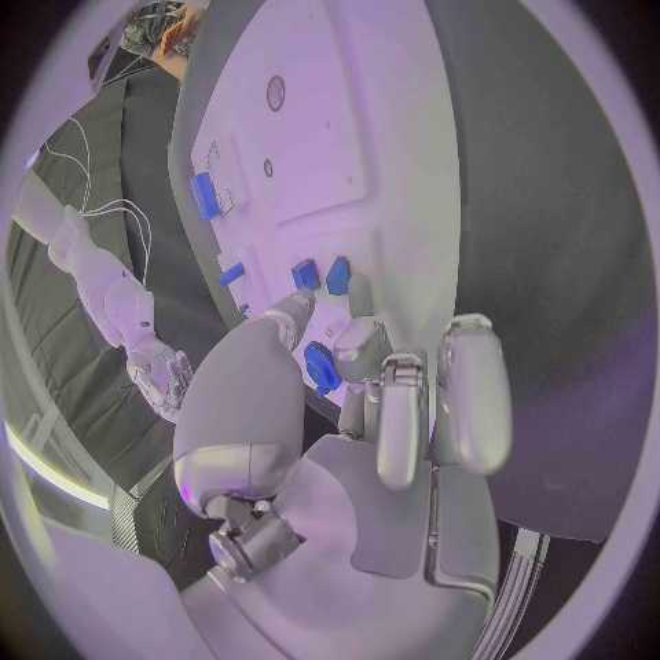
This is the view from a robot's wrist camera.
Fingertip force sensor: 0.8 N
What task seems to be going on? Handling blue parts on a board
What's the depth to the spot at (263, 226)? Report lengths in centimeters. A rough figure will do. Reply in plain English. The depth at the spot at (263, 226) is 19 centimeters.
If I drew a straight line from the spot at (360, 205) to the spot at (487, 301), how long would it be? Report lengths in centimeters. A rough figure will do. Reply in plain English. The spot at (487, 301) lies at a distance from the spot at (360, 205) of about 9 centimeters.
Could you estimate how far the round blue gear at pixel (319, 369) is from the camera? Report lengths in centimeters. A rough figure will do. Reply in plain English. The range from the camera to the round blue gear at pixel (319, 369) is 21 centimeters.
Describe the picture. A robot hand reaches over a pale board holding several blue parts, with another robot arm off to the left.
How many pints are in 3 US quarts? 6 pints
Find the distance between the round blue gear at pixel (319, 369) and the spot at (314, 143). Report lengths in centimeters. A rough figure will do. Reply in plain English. The estimated distance from the spot at (314, 143) to the round blue gear at pixel (319, 369) is 18 centimeters.
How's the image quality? Slightly soft, with a purple tint
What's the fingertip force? 0.8 N
